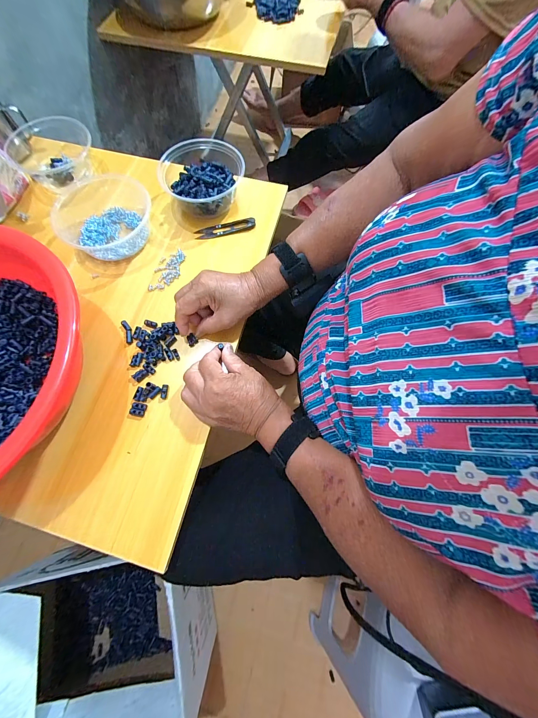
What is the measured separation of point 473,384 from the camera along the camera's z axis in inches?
6.32

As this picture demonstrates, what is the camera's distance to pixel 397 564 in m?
0.216

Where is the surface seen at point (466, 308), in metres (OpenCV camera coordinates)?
(0.116, -0.031, 0.164)

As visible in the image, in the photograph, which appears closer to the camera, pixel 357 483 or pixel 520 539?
pixel 520 539

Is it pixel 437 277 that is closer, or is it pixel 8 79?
pixel 437 277

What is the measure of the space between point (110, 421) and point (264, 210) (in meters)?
0.410

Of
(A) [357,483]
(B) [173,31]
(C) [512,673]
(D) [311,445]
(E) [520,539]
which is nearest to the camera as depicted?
(E) [520,539]

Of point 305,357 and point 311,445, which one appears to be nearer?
point 311,445

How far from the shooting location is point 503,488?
0.150 metres

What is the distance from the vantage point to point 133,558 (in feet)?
1.005

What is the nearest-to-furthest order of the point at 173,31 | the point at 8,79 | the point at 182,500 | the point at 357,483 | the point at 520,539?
the point at 520,539 < the point at 357,483 < the point at 182,500 < the point at 8,79 < the point at 173,31

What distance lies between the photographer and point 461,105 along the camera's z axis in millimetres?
199

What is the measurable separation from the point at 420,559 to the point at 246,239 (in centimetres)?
45.1

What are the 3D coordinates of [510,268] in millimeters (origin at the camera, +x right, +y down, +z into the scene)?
(126, -49, 146)

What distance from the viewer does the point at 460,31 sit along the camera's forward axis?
52.6 cm

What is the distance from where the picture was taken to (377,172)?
283 mm

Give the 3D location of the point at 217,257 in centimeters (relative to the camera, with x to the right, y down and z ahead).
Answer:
(-8.8, -17.0, 43.2)

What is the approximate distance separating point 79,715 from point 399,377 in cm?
83.5

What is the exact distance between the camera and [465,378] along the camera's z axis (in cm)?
16.4

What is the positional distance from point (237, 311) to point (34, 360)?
0.284 metres

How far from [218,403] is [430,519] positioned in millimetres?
212

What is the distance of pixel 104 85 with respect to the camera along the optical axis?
662 millimetres

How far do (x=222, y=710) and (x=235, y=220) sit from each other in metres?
1.067
